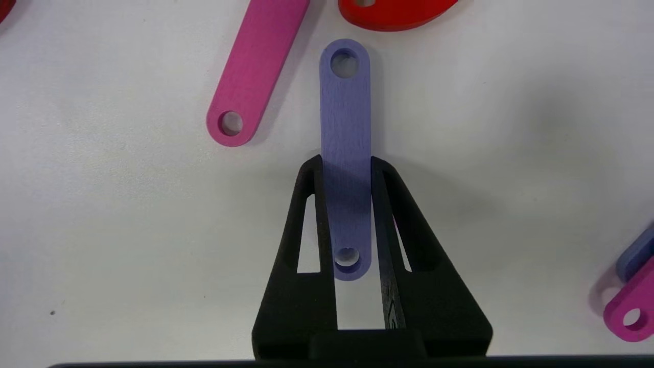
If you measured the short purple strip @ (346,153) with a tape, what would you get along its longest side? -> 86 mm
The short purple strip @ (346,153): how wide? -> 16 mm
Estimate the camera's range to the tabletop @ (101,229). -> 130 mm
